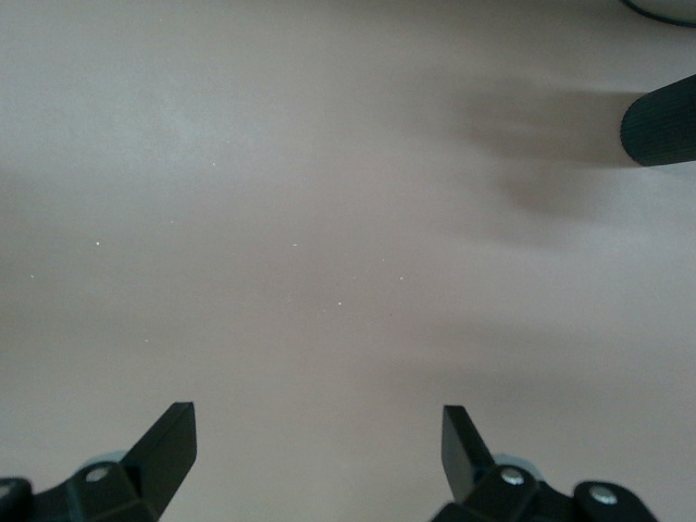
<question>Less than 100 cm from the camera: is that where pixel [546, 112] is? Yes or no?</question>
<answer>yes</answer>
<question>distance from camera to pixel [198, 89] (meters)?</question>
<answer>0.540 m</answer>
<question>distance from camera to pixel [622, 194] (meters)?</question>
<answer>0.565 m</answer>
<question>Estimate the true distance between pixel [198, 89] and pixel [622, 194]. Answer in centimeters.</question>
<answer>58.0 cm</answer>
